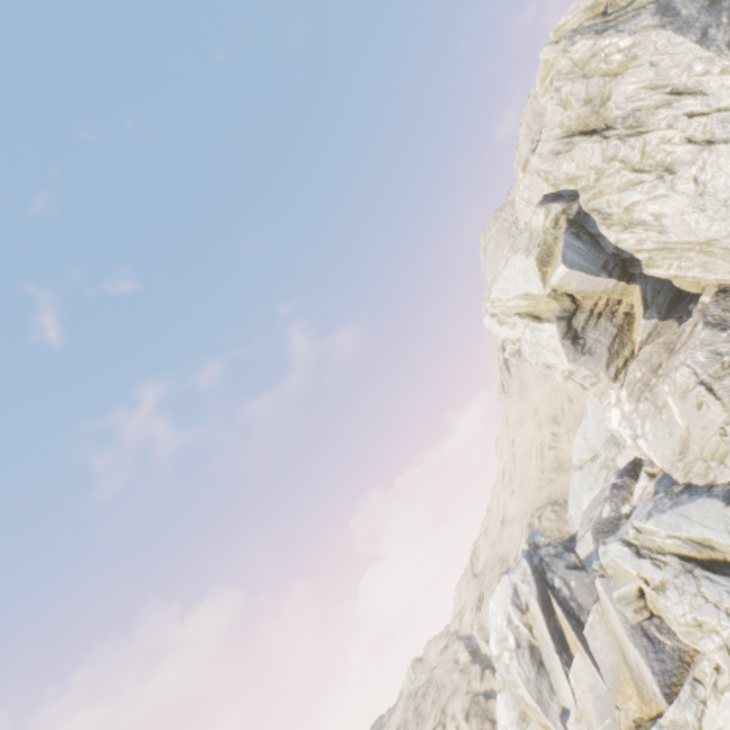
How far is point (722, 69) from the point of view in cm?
1717

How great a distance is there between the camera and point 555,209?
949 inches

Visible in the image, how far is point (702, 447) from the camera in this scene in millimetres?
19008

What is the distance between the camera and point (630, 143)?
20.4 m

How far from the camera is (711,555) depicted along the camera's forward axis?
17.1 meters

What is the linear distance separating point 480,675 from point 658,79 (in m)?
35.6

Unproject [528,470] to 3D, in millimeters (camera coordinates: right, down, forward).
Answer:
(17941, 10931, 56323)

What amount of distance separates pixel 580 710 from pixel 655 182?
67.7ft

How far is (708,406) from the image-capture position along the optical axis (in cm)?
1891

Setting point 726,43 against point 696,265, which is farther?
point 696,265

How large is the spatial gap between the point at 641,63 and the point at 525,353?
1493 cm

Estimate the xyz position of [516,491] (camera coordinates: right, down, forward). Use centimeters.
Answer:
(1743, 1380, 5943)

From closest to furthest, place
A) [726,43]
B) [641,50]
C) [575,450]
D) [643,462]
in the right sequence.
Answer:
[726,43] < [641,50] < [643,462] < [575,450]

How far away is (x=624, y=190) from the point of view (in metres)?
21.2

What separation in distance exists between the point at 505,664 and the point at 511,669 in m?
0.94

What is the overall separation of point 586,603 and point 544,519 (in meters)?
21.8

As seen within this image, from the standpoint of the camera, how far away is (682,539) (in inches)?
699

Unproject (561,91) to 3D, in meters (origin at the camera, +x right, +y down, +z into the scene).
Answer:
(9.48, -13.17, 22.81)

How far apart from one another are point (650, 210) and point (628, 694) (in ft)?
59.6

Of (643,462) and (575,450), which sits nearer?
(643,462)

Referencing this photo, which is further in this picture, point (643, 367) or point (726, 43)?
point (643, 367)

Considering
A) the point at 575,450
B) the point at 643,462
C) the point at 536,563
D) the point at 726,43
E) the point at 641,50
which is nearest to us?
the point at 726,43

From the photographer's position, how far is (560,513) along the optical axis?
136 feet
